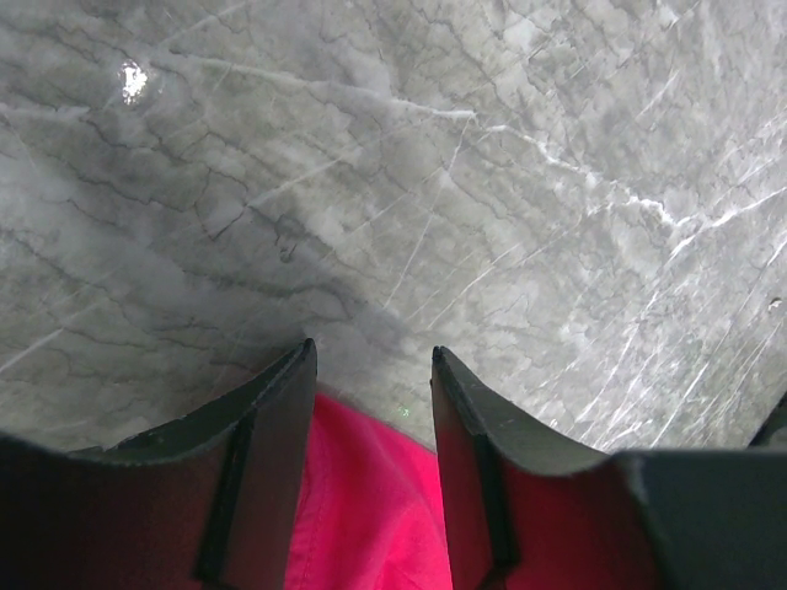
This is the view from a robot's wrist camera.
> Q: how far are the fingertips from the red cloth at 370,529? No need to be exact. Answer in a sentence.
It's 3 inches.
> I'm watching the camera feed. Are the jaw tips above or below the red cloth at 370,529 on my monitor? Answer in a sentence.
The jaw tips appear above the red cloth at 370,529 in the photo.
